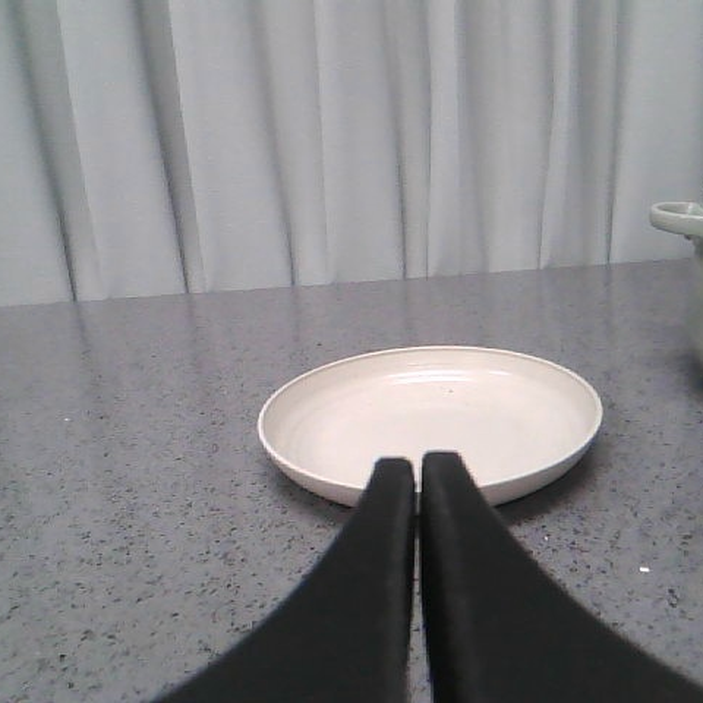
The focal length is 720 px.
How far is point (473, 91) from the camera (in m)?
0.797
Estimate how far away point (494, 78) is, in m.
0.801
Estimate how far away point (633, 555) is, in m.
0.325
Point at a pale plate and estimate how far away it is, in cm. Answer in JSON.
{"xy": [520, 416], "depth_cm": 45.0}
